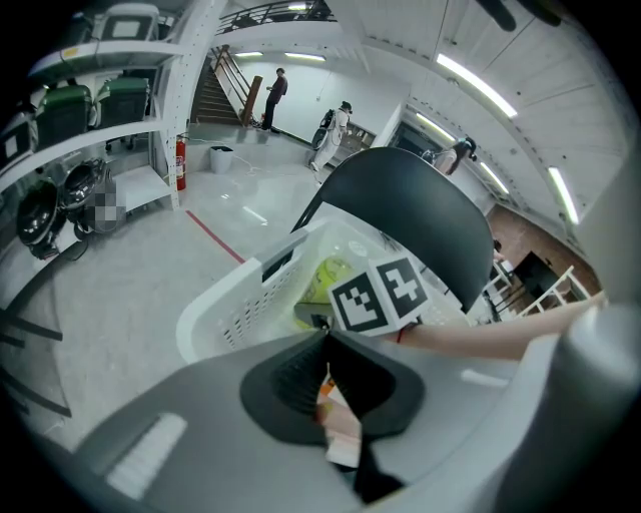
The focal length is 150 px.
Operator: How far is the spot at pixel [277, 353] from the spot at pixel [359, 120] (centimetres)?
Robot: 432 centimeters
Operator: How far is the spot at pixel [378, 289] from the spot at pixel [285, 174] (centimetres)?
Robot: 231 centimeters
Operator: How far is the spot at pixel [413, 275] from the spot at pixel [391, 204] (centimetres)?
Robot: 20 centimeters
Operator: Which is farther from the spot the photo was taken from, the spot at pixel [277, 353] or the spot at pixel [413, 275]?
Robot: The spot at pixel [413, 275]
